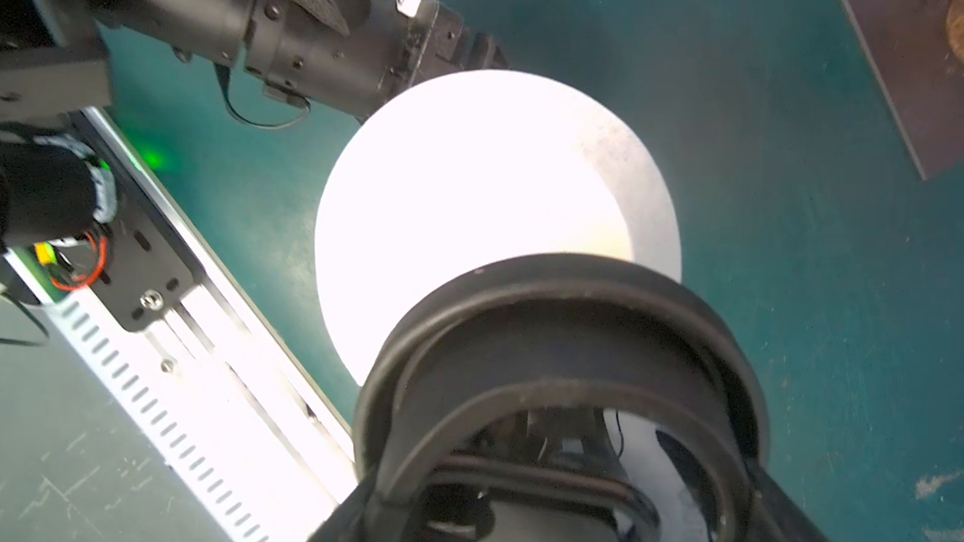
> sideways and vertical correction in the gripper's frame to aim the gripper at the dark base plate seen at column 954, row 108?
273 mm right / 37 mm up
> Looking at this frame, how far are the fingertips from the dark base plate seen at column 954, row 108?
370 mm
